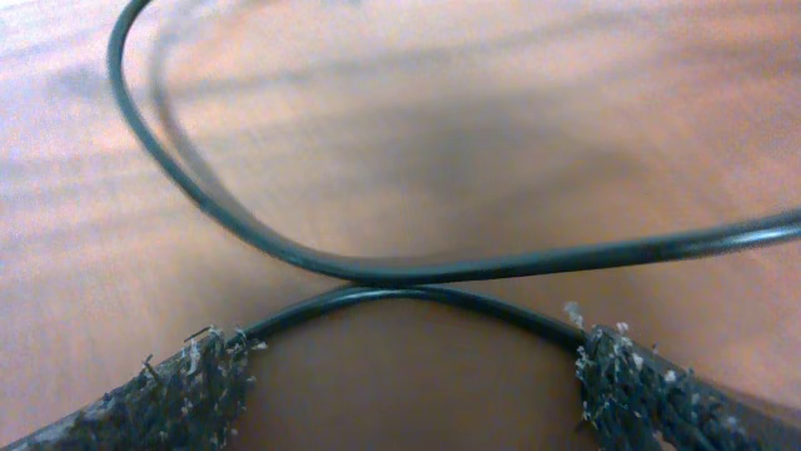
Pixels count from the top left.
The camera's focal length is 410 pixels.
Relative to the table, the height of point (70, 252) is 0 centimetres.
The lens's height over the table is 10 centimetres.
